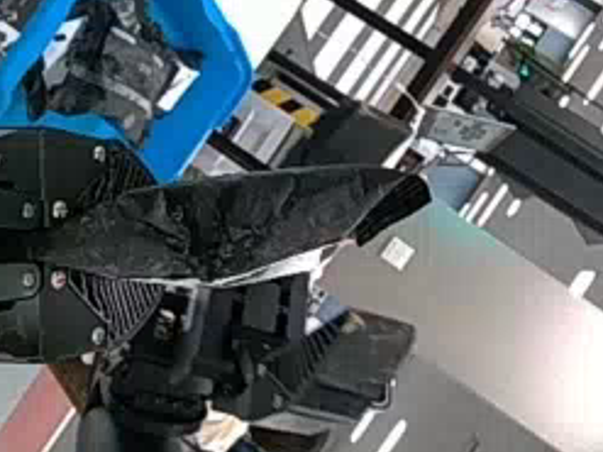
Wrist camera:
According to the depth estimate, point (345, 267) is 2.66 m from the camera.
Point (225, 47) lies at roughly 0.58 m from the camera.
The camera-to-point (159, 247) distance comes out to 0.14 m.
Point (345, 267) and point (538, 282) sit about 0.94 m from each other.
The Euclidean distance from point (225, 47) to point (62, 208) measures 0.47 m.
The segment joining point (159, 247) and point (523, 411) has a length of 2.71 m.
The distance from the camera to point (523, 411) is 2.45 m.
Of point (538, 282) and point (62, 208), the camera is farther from point (538, 282).
